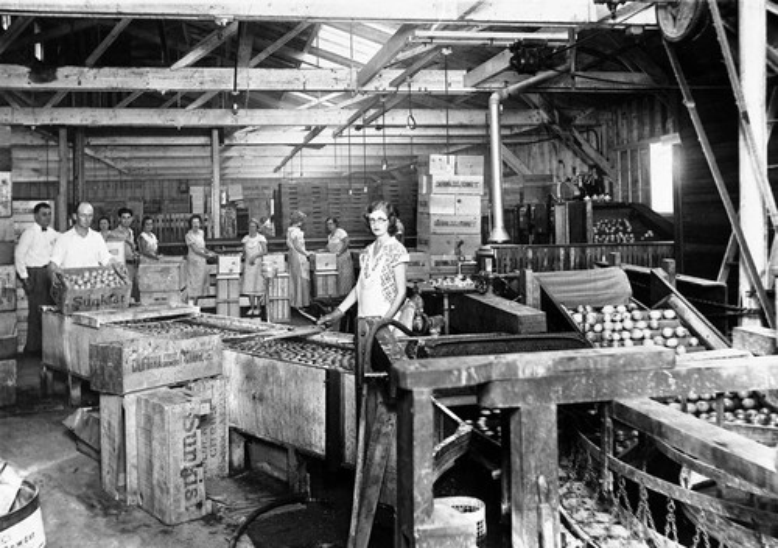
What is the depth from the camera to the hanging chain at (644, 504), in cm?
238.3
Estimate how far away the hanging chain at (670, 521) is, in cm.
224.6
